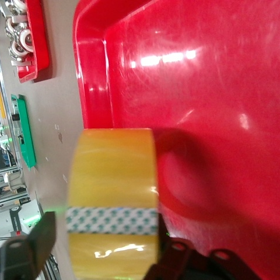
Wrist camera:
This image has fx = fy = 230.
distance, fingertips to the glossy red tray at [211, 87] = 11.8 centimetres
